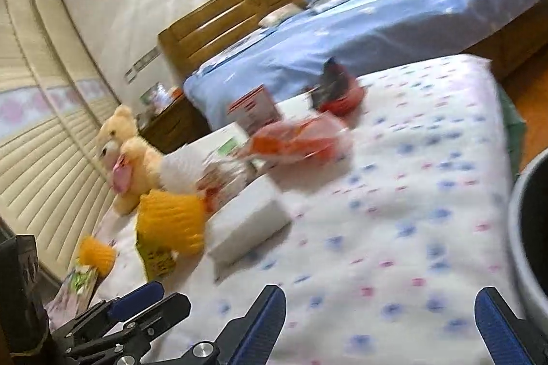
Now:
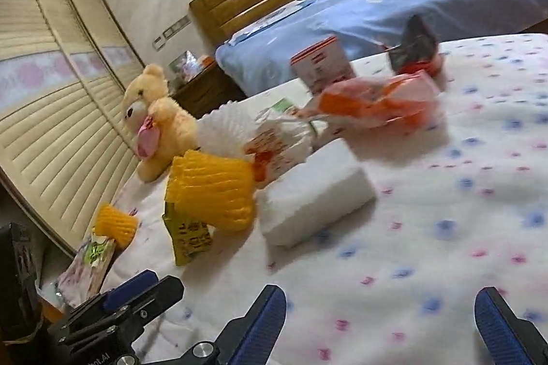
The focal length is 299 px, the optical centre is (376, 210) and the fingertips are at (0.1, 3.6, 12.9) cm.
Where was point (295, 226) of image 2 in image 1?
[229, 248]
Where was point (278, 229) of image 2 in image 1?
[217, 251]
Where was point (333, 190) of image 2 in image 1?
[252, 219]
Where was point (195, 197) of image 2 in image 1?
[158, 227]
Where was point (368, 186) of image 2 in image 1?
[282, 213]
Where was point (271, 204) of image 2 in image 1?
[213, 231]
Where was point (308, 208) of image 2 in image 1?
[236, 233]
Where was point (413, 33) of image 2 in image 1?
[331, 74]
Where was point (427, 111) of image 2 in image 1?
[334, 145]
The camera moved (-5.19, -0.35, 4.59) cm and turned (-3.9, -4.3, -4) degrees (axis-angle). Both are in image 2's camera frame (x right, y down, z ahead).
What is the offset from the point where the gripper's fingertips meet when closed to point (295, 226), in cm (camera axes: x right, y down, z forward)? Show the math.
Match in image 1: (229, 248)
Lens distortion: too large to triangulate
Estimated depth ~ 19.0 cm
Right of the camera ~ -5.3 cm
Down from the camera ~ 1.0 cm
From the fingertips = (right, down, depth) - fingertips = (-5.3, 1.0, 19.0) - (0.1, 3.6, 12.9) = (-5.4, -2.6, 6.1) cm
Between the fingers? no
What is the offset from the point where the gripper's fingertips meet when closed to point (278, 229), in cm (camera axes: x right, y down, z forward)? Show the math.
Match in image 1: (217, 251)
Lens distortion: too large to triangulate
Estimated depth ~ 18.7 cm
Right of the camera ~ -6.4 cm
Down from the camera ~ 1.2 cm
From the fingertips = (right, down, depth) - fingertips = (-6.4, 1.2, 18.7) - (0.1, 3.6, 12.9) = (-6.5, -2.4, 5.8) cm
Between the fingers? no
